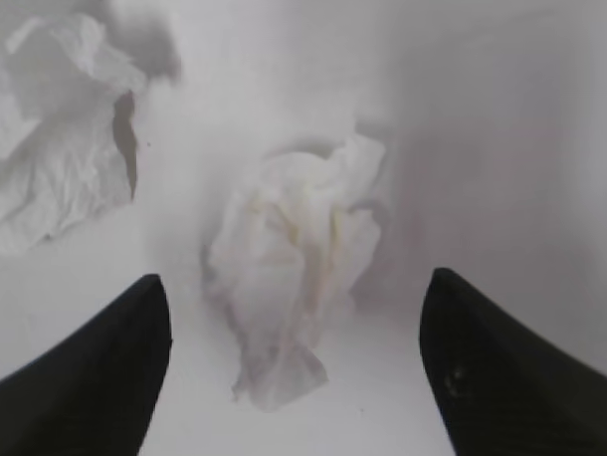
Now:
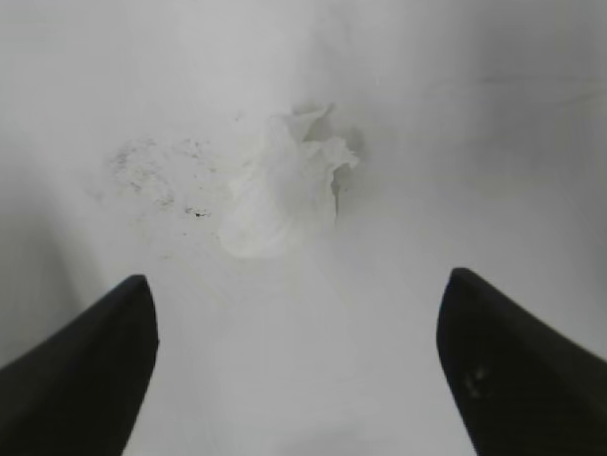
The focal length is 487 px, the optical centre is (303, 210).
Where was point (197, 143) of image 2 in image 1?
out of view
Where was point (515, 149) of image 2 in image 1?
[414, 79]
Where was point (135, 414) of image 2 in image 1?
on the gripper
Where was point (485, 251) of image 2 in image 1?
[362, 244]
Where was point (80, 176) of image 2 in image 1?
out of view
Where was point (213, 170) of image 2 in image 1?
out of view
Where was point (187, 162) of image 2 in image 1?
out of view
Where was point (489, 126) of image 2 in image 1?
[373, 34]
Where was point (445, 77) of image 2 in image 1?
out of view
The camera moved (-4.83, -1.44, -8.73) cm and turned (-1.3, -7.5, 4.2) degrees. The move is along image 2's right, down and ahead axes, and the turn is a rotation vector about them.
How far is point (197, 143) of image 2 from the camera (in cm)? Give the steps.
Same point in image 1: out of view, so can't triangulate
Estimated depth ~ 22.5 cm
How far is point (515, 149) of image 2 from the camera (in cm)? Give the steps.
Same point in image 1: (414, 79)
Lens distortion: small
Without the rotation = (414, 79) rotated by (1.3, 7.5, -4.2) degrees = (474, 51)
Shift in y = 51 - 149 = -98 px
Pixels from centre = 51 - 210 = -159 px
Depth = (focal length * move down - pixels from centre * move ahead) / shift = (487 * (-1.44) - (-159) * (-8.73)) / (-98) = (-701.28 - 1388.07) / (-98) = -2089.35 / (-98) = 21.3 cm
